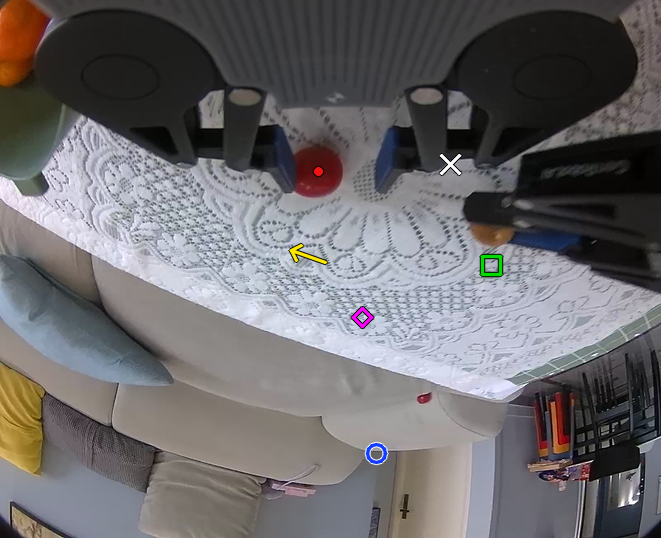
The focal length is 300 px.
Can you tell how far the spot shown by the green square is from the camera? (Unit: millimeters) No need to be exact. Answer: 244
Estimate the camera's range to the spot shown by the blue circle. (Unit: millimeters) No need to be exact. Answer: 1338
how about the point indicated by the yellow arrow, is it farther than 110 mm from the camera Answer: yes
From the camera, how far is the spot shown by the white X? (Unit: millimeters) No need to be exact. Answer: 175
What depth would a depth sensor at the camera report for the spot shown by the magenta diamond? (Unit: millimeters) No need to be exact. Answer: 342
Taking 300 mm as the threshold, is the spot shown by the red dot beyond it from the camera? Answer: no
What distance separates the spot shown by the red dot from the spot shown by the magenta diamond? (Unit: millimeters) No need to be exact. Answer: 212
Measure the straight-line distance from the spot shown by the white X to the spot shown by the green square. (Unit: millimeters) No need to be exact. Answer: 113
